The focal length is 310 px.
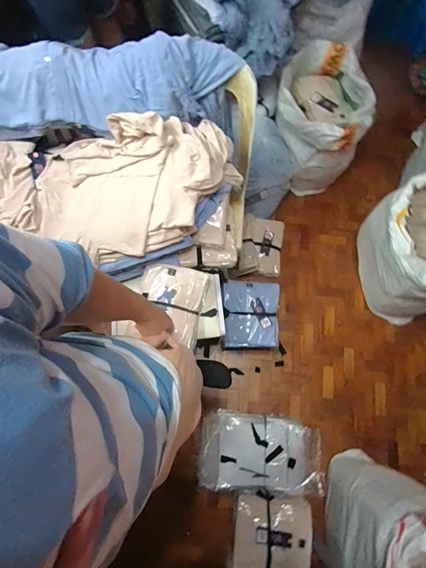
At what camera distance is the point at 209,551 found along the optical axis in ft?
3.76

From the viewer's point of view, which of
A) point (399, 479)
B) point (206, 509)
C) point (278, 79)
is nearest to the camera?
point (399, 479)

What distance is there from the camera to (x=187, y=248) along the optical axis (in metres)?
1.01

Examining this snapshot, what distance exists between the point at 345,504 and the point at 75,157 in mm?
1434

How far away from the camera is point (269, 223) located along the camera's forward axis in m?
1.44

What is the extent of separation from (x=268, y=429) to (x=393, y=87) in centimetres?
190.6

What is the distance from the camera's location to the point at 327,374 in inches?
52.46

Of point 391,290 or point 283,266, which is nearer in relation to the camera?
point 391,290

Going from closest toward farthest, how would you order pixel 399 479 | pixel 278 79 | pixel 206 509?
pixel 399 479
pixel 206 509
pixel 278 79

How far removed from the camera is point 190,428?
0.66 meters

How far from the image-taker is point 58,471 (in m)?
0.18

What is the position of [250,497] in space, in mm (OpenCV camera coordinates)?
(132, 755, 1108)

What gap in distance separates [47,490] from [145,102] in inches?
36.64

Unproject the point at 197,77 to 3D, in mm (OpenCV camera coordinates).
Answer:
(-43, -557, 844)

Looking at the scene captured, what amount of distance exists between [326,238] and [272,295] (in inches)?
19.14

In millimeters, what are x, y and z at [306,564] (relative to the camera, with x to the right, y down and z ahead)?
(301, 902, 1004)

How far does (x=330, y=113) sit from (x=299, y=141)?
0.536ft

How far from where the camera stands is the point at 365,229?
137.6 centimetres

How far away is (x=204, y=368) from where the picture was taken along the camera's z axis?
1335mm

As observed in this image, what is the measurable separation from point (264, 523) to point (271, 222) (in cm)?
116.4

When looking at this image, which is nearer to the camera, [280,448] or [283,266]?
[280,448]

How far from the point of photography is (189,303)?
0.98m
